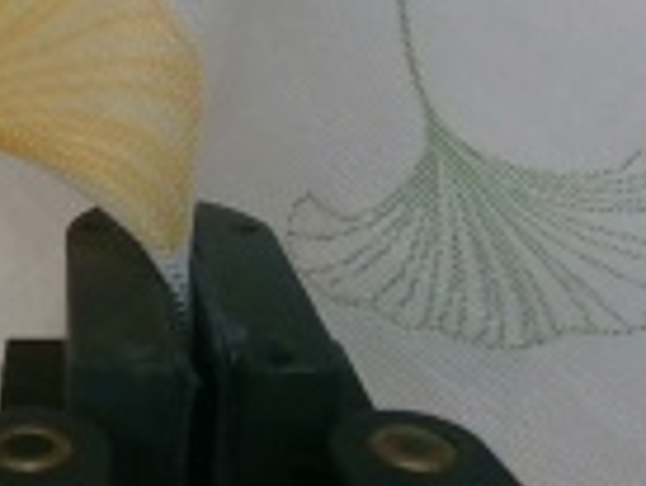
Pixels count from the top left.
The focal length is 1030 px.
Which one is closer to the lens, the point at 271,294 or the point at 525,360, in this image?
1. the point at 271,294 2. the point at 525,360
1

Determine whether the point at 587,332 or the point at 223,285 is closer to the camera.
1. the point at 587,332 2. the point at 223,285
2

What is the Euclidean distance between the point at 492,299 and the point at 525,360 (inches)?
0.4 inches

How far is the point at 554,332 from me, looking through this camera?
1. 6.5 inches 2. 11.1 inches
1

What's the distance between the point at 223,285 and the point at 554,332?
1. 6.0 inches 2. 3.3 inches 3. 10.8 inches 4. 19.5 inches
2

How far does the camera sit from the point at 492,299?
1. 6.4 inches 2. 3.1 inches
1

Tell me the distance between the camera and the point at 549,412.
1. 29.1 inches 2. 13.6 inches 3. 3.0 inches 4. 6.3 inches
4

